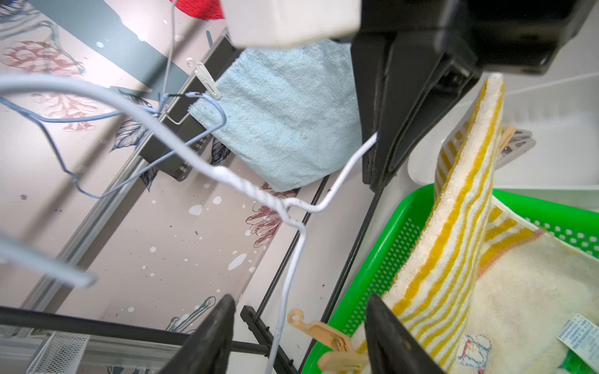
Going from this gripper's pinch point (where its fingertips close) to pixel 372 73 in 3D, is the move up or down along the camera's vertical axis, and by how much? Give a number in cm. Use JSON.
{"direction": "up", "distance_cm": 10.3}

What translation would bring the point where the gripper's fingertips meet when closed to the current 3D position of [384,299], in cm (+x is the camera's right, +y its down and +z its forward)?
(5.8, 2.3, 4.6)

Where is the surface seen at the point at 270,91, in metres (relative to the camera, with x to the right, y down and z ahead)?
(-0.051, -0.159, 0.391)

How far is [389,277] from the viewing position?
322mm

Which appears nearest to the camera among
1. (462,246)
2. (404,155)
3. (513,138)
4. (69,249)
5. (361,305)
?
(404,155)

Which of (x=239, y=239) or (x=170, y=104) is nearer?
(x=170, y=104)

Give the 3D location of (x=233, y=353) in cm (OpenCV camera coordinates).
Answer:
(-16.9, 41.8, 55.0)

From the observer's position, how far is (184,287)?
1.956 feet

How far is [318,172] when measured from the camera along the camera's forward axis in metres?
0.51

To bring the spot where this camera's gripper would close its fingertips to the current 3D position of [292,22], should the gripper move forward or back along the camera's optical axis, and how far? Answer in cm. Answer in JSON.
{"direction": "back", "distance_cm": 4.2}

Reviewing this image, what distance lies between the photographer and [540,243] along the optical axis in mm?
231

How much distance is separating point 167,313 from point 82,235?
11.43 inches

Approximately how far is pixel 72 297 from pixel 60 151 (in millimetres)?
303

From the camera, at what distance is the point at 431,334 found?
161 millimetres

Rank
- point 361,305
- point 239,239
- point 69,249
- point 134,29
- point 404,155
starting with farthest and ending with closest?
point 239,239
point 134,29
point 69,249
point 361,305
point 404,155

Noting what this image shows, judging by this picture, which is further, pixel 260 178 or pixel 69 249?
pixel 260 178

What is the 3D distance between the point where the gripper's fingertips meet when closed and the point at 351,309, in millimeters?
256

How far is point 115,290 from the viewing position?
0.51 meters

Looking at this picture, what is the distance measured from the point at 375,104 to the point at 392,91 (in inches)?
0.47

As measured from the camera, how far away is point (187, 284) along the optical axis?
0.60m

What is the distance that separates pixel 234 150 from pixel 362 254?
0.34 metres

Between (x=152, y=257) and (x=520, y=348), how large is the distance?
2.271ft

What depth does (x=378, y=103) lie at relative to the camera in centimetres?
11.2

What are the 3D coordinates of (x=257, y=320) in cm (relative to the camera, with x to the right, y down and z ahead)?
(-10.2, 32.6, 53.2)

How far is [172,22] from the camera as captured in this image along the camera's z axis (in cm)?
51.6

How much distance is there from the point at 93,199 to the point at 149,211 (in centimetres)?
10.9
